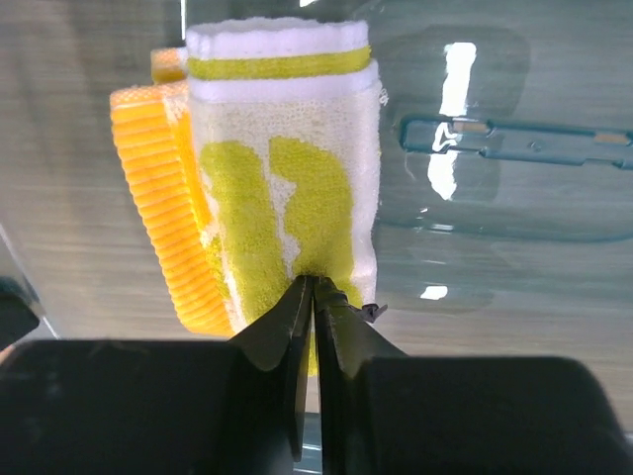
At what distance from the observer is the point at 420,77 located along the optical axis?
0.488ft

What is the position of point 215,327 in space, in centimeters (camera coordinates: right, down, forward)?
(-4.2, 3.7, 15.7)

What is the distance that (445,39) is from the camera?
0.463 feet

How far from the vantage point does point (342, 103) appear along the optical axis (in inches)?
4.51

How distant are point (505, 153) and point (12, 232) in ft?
0.804

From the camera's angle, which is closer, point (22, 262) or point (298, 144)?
point (298, 144)

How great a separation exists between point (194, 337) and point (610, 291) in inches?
9.17

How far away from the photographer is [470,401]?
3.2 cm

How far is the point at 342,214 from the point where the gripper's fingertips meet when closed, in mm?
33

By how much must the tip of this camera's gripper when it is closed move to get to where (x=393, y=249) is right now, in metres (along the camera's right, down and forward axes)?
(0.040, -0.012, 0.042)

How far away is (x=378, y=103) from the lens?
0.122 metres

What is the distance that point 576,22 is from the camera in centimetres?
13.6

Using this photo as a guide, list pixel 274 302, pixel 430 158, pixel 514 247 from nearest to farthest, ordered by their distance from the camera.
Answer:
pixel 274 302 < pixel 430 158 < pixel 514 247

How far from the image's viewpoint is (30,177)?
0.601 feet

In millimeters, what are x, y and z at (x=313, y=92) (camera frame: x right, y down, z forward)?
(-1, -42, 112)

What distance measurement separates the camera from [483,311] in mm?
208

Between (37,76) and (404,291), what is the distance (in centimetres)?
19.3

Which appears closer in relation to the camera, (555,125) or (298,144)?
(298,144)

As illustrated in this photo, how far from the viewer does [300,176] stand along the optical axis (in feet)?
0.404

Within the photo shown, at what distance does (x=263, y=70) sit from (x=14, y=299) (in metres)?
0.103

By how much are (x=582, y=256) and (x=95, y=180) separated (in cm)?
23.6

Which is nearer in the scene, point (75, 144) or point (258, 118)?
point (258, 118)

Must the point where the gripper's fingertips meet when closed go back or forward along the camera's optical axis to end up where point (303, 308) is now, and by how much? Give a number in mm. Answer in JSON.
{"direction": "back", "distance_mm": 41}

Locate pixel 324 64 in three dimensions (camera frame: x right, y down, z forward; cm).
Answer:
(0.2, -4.9, 10.9)

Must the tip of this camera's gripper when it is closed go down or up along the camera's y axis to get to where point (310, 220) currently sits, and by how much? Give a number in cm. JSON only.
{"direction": "up", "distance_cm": 2.4}

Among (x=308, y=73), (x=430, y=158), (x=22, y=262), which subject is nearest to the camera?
(x=308, y=73)

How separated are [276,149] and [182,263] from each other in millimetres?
59
